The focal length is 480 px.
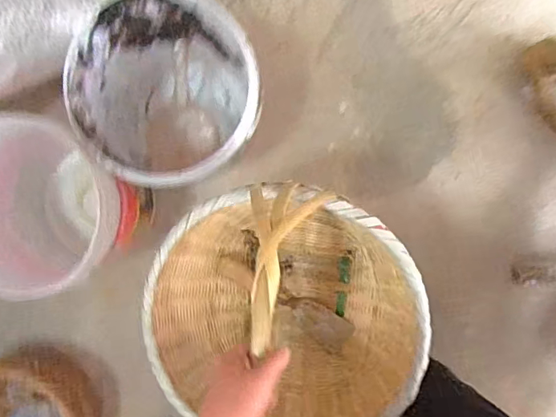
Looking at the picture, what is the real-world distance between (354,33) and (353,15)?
37mm

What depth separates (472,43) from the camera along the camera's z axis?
1048 mm

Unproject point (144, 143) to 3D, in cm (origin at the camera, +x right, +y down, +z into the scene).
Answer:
(-28.8, -13.8, 103.0)

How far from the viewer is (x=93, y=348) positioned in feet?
3.500

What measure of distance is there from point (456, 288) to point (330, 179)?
36.8cm

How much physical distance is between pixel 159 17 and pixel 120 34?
74mm

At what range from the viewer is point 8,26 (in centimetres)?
83.2

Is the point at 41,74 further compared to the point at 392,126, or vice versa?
the point at 392,126

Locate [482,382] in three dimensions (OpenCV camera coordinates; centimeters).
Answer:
(43.8, 37.5, 104.9)

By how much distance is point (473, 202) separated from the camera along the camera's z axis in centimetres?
108.0

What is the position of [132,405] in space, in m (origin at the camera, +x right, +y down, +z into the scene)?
(-0.351, 0.475, 1.121)

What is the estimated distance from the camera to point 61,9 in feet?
2.941

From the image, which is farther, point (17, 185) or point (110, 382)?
point (110, 382)

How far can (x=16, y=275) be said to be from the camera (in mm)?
888

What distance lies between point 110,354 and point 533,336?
0.930 metres

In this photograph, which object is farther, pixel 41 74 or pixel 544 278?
pixel 544 278

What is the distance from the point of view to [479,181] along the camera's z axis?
1074 mm

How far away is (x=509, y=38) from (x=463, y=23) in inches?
3.86

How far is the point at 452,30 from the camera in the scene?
1050 mm

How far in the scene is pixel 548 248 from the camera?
1.068 m

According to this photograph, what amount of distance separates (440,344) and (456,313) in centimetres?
7.7
